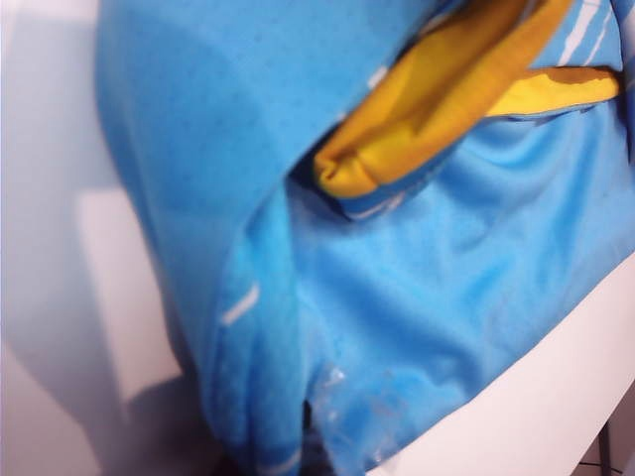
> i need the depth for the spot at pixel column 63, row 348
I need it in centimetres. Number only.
7.7
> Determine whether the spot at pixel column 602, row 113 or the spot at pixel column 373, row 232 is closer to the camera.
spot at pixel column 373, row 232
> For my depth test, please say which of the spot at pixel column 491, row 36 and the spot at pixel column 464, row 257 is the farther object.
spot at pixel column 464, row 257
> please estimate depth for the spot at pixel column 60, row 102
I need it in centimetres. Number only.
7.5
